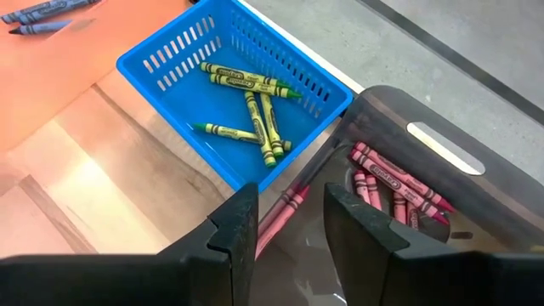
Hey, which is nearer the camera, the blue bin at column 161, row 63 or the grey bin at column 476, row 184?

grey bin

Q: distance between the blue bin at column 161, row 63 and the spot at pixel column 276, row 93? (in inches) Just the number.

4.1

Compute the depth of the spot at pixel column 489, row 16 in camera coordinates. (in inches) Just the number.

55.6

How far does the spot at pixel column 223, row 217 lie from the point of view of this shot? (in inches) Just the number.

3.0

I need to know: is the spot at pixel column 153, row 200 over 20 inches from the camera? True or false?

False

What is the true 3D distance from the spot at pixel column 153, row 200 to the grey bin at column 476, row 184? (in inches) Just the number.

9.8

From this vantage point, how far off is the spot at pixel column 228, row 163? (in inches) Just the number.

9.6

